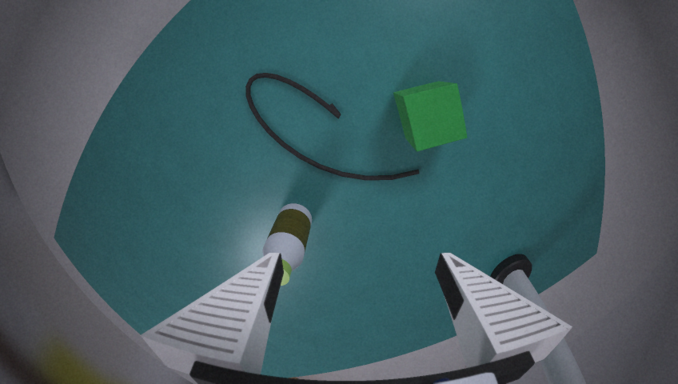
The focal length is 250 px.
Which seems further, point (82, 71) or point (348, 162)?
point (82, 71)

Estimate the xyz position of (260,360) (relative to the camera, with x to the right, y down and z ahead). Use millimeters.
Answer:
(-27, 57, 70)

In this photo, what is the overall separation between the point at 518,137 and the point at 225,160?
0.406 meters

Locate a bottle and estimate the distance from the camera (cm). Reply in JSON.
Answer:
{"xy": [289, 237], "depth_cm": 27.8}

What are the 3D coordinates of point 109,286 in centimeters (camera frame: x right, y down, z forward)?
(-68.7, 28.4, 50.3)

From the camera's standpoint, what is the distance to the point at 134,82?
0.267 meters

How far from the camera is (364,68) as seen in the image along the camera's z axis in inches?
10.40

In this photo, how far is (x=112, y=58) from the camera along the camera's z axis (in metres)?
0.958

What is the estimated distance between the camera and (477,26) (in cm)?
22.9

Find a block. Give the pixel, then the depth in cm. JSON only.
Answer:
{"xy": [431, 114], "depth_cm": 22.9}

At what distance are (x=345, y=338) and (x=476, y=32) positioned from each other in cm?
58.9

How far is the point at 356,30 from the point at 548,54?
27.1 cm

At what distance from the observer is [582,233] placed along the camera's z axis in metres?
0.354

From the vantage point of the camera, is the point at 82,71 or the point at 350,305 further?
the point at 82,71

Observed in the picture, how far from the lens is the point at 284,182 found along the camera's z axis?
33.1 cm

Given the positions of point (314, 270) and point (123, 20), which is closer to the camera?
point (314, 270)

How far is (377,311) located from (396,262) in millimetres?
131

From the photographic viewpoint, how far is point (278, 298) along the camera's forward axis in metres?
0.436

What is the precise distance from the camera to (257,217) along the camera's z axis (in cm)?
35.7
